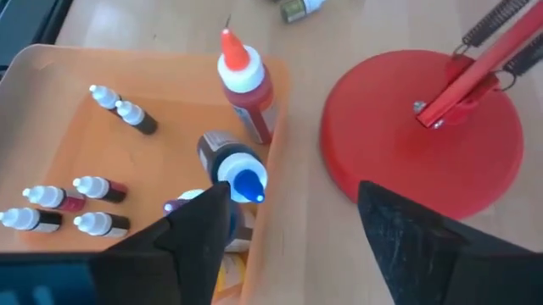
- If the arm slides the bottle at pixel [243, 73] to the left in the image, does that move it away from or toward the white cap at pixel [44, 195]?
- toward
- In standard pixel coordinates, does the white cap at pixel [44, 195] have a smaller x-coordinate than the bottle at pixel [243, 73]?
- yes
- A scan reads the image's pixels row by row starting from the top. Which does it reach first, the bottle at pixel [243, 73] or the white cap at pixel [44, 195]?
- the bottle
